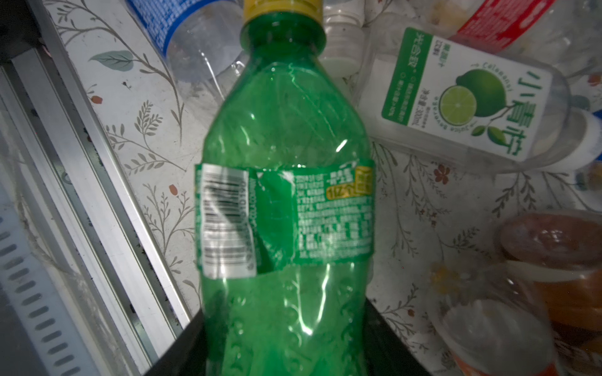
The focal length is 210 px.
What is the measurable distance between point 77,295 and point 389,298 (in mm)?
259

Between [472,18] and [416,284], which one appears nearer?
[472,18]

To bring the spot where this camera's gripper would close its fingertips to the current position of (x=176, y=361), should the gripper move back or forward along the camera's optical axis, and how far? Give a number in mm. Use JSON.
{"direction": "back", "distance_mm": 35}

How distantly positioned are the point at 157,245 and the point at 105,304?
2.62 inches

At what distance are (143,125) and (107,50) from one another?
0.196 ft

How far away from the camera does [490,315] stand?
12.3cm

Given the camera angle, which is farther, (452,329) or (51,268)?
(51,268)

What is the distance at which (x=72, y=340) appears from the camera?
17.6 centimetres

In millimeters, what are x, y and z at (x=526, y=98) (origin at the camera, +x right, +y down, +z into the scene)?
(141, -47, 125)

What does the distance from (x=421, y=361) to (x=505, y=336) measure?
3.33 inches

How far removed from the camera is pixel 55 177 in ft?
0.558

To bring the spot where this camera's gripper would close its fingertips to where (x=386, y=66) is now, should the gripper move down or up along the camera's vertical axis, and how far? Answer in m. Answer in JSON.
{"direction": "up", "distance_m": 0.115}

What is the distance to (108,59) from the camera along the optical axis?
16.4 cm

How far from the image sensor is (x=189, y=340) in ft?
0.216

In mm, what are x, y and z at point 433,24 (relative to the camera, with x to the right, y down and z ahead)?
(110, -114, 162)

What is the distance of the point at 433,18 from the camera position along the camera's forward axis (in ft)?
0.531

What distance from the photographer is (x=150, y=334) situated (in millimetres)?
178

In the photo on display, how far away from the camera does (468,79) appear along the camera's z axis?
126 mm

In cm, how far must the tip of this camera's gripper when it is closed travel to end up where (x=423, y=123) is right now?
12.2

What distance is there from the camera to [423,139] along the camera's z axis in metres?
0.131

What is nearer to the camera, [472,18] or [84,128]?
[472,18]

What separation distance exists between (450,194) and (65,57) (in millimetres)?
322

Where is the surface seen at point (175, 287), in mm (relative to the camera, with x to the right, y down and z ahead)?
(-96, 81, 176)

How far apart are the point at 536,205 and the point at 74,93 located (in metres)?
0.382

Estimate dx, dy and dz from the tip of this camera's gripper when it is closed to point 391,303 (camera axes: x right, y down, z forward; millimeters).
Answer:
(86, 44, 83)
